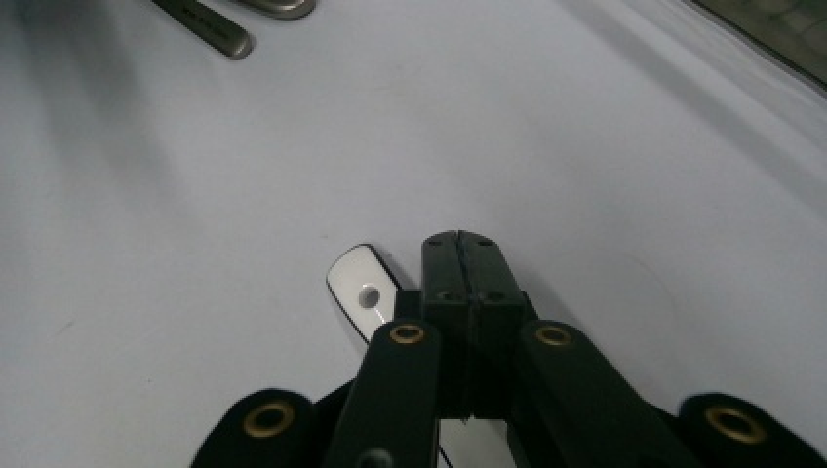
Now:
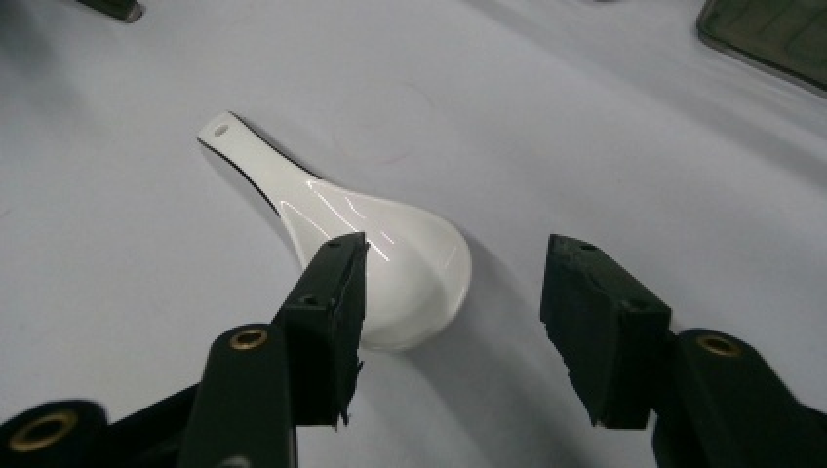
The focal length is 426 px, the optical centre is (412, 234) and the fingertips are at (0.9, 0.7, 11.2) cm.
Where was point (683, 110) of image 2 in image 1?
out of view
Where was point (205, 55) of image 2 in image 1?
[334, 137]
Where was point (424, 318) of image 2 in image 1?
out of view
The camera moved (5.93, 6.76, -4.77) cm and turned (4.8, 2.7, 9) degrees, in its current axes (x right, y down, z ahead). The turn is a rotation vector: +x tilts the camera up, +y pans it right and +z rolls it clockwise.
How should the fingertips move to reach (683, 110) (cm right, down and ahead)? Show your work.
In image 1: out of view, so can't triangulate
Depth by eye ≈ 13.7 cm
Right of the camera = (x - centre x) · depth / focal length = (683 - 412) · 13.7 / 426 = 8.7 cm
Down from the camera = (y - centre y) · depth / focal length = (110 - 234) · 13.7 / 426 = -4.0 cm
From the fingertips = (right, down, depth) - fingertips = (8.7, -4.0, 13.7) - (0.9, 0.7, 11.2) = (7.8, -4.7, 2.5) cm
Between the fingers? no
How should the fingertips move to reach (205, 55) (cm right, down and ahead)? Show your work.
In image 1: (334, 137)
Lens distortion: small
With the camera's turn undone = (334, 137) rotated by (-4.8, -2.7, -9) degrees = (303, 188)
Parallax in y = 188 - 55 = 133 px
Pixels from centre = 188 - 234 = -46 px
Depth = (focal length · move down - pixels from centre · move ahead) / parallax = (426 · 6.76 - (-46) · (-4.77)) / 133 = (2879.76 - 219.42) / 133 = 2660.34 / 133 = 20.0 cm
Right of the camera = (x - centre x) · depth / focal length = (205 - 412) · 20.0 / 426 = -9.7 cm
Down from the camera = (y - centre y) · depth / focal length = (55 - 234) · 20.0 / 426 = -8.4 cm
From the fingertips = (right, down, depth) - fingertips = (-9.7, -8.4, 20.0) - (0.9, 0.7, 11.2) = (-10.6, -9.1, 8.8) cm
Between the fingers? no
